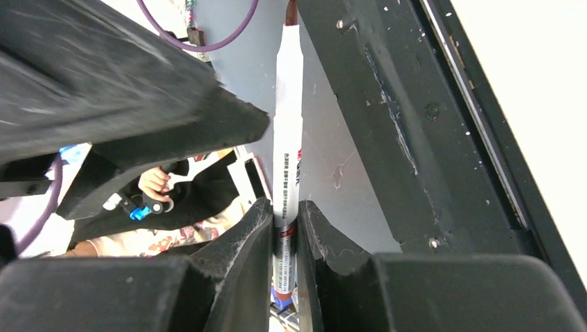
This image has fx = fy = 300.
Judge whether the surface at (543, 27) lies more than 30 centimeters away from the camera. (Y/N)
N
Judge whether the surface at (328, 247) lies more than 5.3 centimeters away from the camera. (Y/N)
Y
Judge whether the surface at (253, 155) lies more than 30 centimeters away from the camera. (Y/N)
Y
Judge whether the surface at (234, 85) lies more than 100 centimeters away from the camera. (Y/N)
N
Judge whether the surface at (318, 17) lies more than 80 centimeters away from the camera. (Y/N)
N
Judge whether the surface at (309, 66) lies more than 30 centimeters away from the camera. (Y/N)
Y
